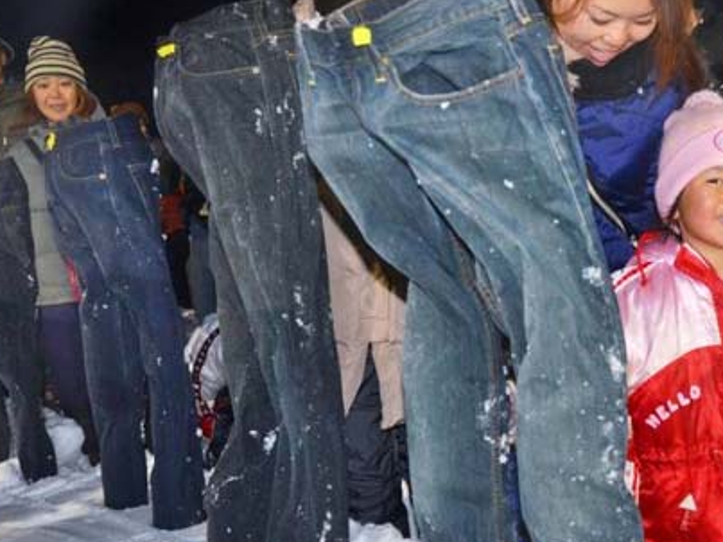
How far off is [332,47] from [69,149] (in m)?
1.86

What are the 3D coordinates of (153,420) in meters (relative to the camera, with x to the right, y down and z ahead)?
(-0.71, 0.51, 3.50)

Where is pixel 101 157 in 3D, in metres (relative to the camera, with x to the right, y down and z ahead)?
(-0.89, -0.39, 3.56)

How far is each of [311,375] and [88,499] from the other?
187 cm

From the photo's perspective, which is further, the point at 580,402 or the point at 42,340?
the point at 42,340

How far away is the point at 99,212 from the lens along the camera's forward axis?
354 cm

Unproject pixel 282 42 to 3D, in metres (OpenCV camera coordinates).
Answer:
(-0.20, -0.58, 2.62)

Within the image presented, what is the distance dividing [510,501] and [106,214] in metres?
1.82

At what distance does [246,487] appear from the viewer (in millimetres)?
2881

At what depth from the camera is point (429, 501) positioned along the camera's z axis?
7.31ft

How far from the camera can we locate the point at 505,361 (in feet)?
7.66

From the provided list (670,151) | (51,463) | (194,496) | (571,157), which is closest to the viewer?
(571,157)

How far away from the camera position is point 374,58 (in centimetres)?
191

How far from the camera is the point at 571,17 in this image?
251 centimetres

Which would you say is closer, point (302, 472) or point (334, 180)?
point (334, 180)

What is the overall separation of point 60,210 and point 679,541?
237 cm

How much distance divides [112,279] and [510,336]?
192 centimetres

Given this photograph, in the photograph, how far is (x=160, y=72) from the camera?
2706mm

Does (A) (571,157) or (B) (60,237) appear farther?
(B) (60,237)

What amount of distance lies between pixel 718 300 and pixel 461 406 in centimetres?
69

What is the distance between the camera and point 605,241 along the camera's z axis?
2741 millimetres

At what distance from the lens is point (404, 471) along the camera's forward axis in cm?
334

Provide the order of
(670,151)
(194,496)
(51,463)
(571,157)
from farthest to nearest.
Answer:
(51,463) > (194,496) > (670,151) > (571,157)
